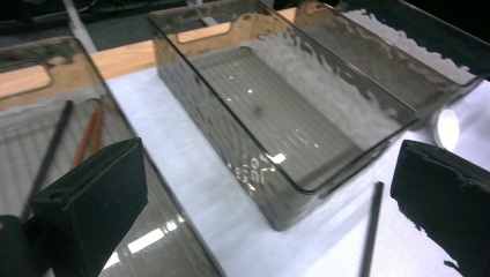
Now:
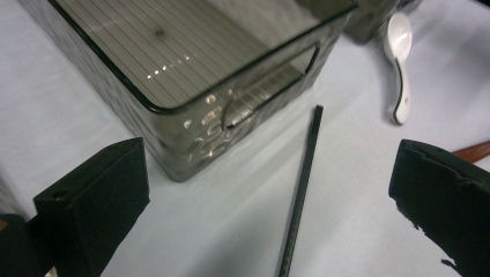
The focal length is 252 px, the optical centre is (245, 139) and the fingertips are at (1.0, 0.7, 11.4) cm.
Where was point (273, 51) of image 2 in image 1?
[365, 152]
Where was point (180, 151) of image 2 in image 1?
[295, 212]
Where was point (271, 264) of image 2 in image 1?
out of view
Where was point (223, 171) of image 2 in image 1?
[309, 226]
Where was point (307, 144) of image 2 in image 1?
[372, 213]
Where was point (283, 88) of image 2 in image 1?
[358, 170]
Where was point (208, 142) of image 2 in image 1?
[309, 206]
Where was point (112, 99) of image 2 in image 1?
[232, 160]
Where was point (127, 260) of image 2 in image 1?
out of view
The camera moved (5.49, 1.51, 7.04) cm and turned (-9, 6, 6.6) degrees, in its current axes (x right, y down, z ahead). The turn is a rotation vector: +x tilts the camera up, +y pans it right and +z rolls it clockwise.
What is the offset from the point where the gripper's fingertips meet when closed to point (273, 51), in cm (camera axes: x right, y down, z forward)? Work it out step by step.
Same point in image 1: (365, 152)
Lens distortion: small
Corrected for the turn = (365, 152) rotated by (9, -6, -6.6) degrees = (333, 101)
Shift in x = 333 − 273 = 60 px
Pixels from centre = 333 − 245 = 88 px
Depth = (focal length × move right − pixels from centre × move ahead) / shift = (252 × 5.49 − 88 × 7.04) / 60 = (1383.48 − 619.52) / 60 = 763.96 / 60 = 12.7 cm
Right of the camera = (x − centre x) × depth / focal length = (273 − 245) × 12.7 / 252 = 1.4 cm
Down from the camera = (y − centre y) × depth / focal length = (51 − 139) × 12.7 / 252 = -4.4 cm
From the fingertips = (right, down, depth) − fingertips = (1.4, -4.4, 12.7) − (1.0, 0.7, 11.4) = (0.4, -5.1, 1.3) cm
Would closing now pinch that exact spot? no
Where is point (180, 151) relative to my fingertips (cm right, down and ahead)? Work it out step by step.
Same point in image 1: (295, 212)
Lens distortion: small
Corrected for the turn = (295, 212) rotated by (9, -6, -6.6) degrees = (272, 165)
Shift in x = 272 − 180 = 92 px
Pixels from centre = 272 − 245 = 27 px
Depth = (focal length × move right − pixels from centre × move ahead) / shift = (252 × 5.49 − 27 × 7.04) / 92 = (1383.48 − 190.08) / 92 = 1193.4 / 92 = 13.0 cm
Right of the camera = (x − centre x) × depth / focal length = (180 − 245) × 13.0 / 252 = -3.4 cm
Down from the camera = (y − centre y) × depth / focal length = (151 − 139) × 13.0 / 252 = 0.6 cm
From the fingertips = (right, down, depth) − fingertips = (-3.4, 0.6, 13.0) − (1.0, 0.7, 11.4) = (-4.4, -0.1, 1.6) cm
Would closing now pinch that exact spot? no
